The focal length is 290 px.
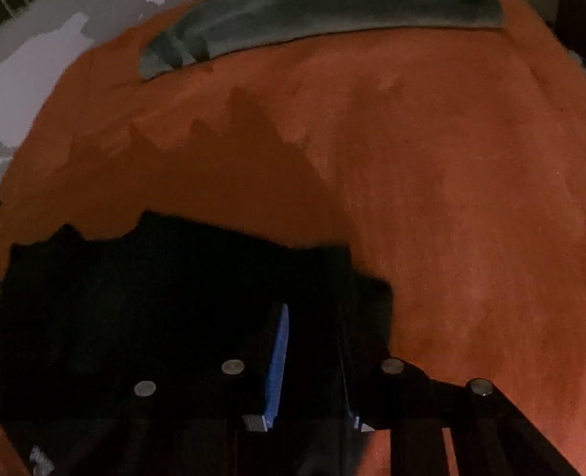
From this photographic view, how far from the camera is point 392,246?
172 mm

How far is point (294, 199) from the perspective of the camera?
8.03 inches

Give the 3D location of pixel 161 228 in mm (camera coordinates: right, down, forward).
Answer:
(-110, -8, 226)

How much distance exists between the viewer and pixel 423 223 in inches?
6.77

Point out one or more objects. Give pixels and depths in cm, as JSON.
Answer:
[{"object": "black garment", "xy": [180, 294], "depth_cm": 19.2}, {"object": "dark grey folded cloth", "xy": [323, 4], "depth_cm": 27.8}, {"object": "orange blanket", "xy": [480, 222], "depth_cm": 16.1}]

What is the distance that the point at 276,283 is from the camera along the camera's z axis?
0.179 metres

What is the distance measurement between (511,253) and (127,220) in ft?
1.027

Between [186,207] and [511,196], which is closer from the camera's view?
[511,196]

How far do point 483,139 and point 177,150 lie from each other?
0.887 ft

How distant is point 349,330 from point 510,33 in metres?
0.393

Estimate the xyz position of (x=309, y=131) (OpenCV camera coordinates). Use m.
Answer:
(0.012, -0.086, 0.225)

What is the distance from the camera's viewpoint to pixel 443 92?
0.206 m

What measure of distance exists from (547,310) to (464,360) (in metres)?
0.065

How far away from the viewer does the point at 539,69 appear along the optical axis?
0.188m

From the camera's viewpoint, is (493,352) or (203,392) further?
(493,352)

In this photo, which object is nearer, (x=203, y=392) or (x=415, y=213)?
(x=203, y=392)

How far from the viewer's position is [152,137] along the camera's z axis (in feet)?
0.943

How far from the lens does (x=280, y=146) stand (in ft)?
0.744
